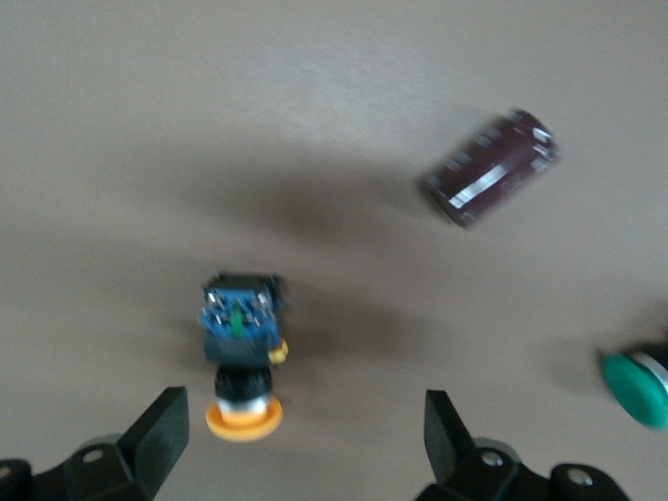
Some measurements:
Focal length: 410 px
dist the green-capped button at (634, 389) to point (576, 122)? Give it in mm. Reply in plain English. The green-capped button at (634, 389) and point (576, 122) sit about 137 millimeters from each other.
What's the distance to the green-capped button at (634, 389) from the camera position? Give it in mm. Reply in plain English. The green-capped button at (634, 389) appears at a camera distance of 203 millimeters.
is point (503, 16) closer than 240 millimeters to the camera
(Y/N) Y.
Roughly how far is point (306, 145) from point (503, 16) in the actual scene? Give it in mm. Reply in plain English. Between point (306, 145) and point (503, 16), the distance is 107 millimeters.
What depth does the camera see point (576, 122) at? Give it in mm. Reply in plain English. Point (576, 122) lies at roughly 192 millimeters from the camera.
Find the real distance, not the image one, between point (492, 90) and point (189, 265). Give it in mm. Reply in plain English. The distance from point (492, 90) to point (189, 265) is 175 millimeters.
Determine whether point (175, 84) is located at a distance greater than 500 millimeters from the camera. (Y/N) N.
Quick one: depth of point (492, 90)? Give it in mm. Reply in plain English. The range from the camera to point (492, 90) is 189 millimeters.
